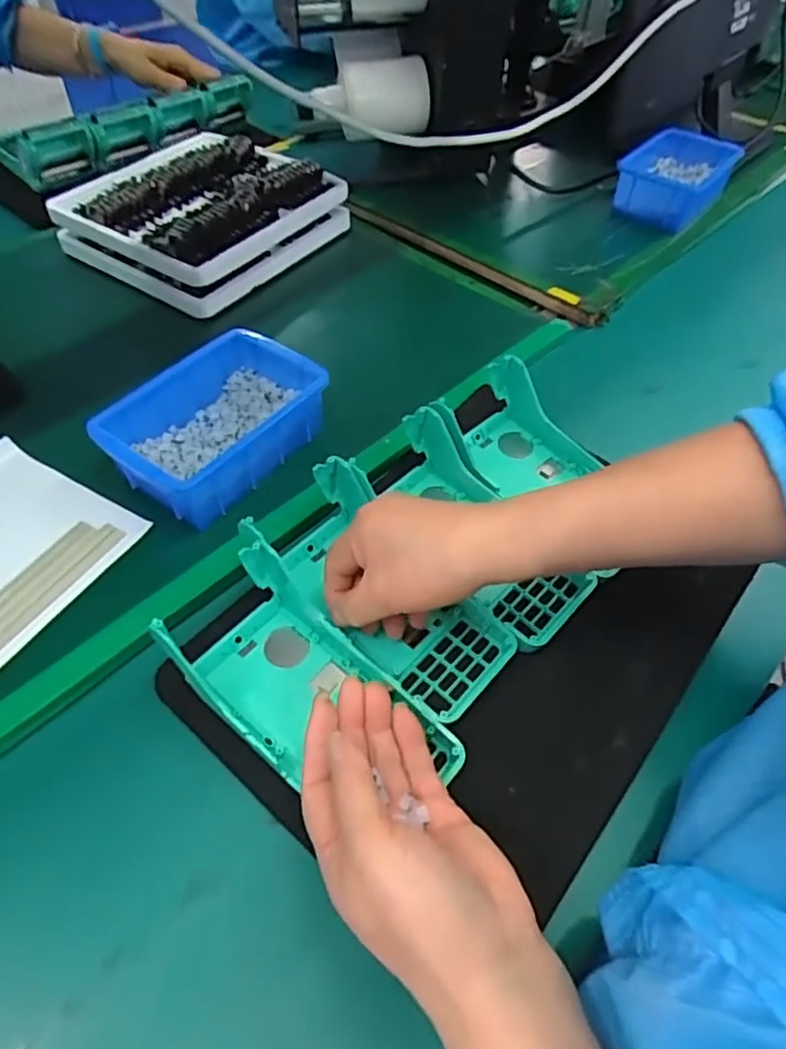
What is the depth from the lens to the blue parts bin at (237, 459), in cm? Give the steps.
Edge pixels: (130, 486), (293, 350)
Actual size parallel to the image plane ~ 15.4 cm
Size in the image = sqrt((293 - 130)**2 + (486 - 350)**2) = 212 px
Focal length ~ 630 px
Depth = focal length * actual size / size in the image = 630 * 15.4 / 212 = 45.8 cm
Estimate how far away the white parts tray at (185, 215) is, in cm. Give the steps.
Edge pixels: (48, 211), (346, 186)
Actual size parallel to the image plane ~ 30.1 cm
Size in the image = sqrt((346 - 48)**2 + (211 - 186)**2) = 299 px
Depth = focal length * actual size / size in the image = 630 * 30.1 / 299 = 63.4 cm
